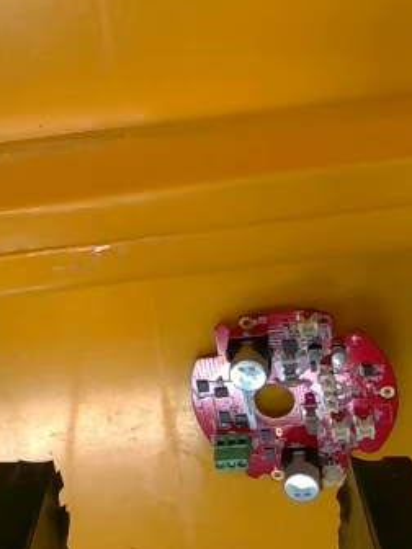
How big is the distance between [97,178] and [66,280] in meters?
0.034

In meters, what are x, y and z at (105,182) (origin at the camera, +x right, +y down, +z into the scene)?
(-0.032, -0.030, 0.206)

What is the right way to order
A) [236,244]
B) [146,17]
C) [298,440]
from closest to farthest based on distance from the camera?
[236,244]
[146,17]
[298,440]

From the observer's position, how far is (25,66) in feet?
0.773

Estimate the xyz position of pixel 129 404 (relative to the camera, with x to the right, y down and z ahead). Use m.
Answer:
(-0.035, 0.058, 0.307)

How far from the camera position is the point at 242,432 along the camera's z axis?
310mm

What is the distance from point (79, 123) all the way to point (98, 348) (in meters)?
0.102

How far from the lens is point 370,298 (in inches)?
11.21

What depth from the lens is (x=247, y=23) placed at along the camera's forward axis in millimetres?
231

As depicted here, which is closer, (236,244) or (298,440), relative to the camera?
(236,244)

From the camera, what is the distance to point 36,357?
29.4cm

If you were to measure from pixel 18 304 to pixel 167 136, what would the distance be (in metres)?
0.102

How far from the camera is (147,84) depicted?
0.240 metres

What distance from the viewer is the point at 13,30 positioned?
229 mm

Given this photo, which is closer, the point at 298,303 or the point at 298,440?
the point at 298,303

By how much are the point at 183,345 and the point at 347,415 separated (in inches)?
3.12

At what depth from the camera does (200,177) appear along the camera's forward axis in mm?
198
